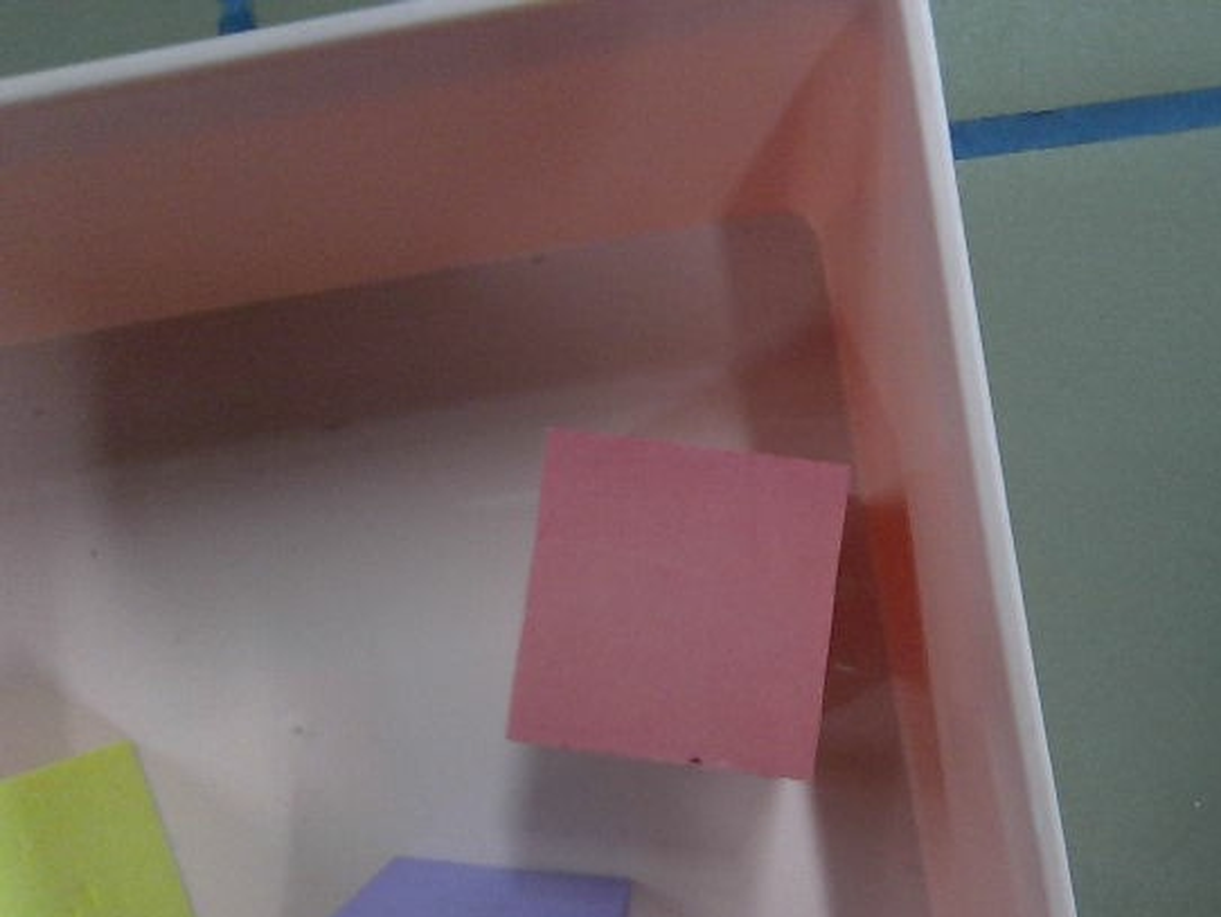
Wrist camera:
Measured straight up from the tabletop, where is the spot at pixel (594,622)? It's 0.060 m up.
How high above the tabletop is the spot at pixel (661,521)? Its height is 0.060 m.
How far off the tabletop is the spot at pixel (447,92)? It's 0.081 m up.
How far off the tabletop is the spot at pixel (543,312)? It's 0.000 m up.
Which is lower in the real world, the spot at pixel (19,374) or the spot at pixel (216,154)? The spot at pixel (19,374) is lower.
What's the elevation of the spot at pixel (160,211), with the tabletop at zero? It's 0.057 m up.
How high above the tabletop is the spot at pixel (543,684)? Its height is 0.060 m.
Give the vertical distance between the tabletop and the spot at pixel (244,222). It's 0.045 m up.
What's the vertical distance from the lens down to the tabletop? It's 0.266 m up.
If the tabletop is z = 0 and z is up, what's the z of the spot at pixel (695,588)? Its height is 0.060 m.
